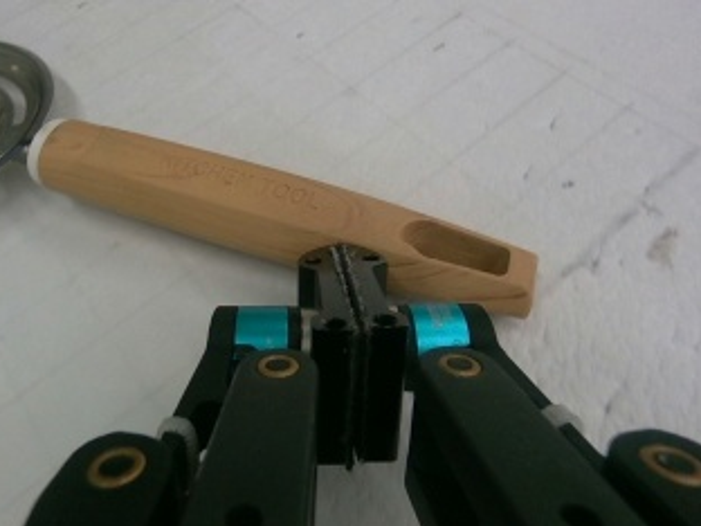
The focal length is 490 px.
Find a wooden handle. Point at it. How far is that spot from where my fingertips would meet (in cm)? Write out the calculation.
Where the fingertips would meet: at (325, 306), depth ≈ 11.2 cm
Wooden handle: at (230, 201), depth ≈ 11.3 cm
Forward = object depth - fingertip depth = 11.3 - 11.2 = 0.1 cm
Right of the fingertips ≈ -2.2 cm
Down from the fingertips ≈ -2.4 cm
Total distance = √(forward² + right² + down²) = √(0.1² + (-2.2)² + (-2.4)²) = 3.3 cm
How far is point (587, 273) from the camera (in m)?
0.11
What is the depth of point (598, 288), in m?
0.11
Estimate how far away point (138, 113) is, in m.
0.15
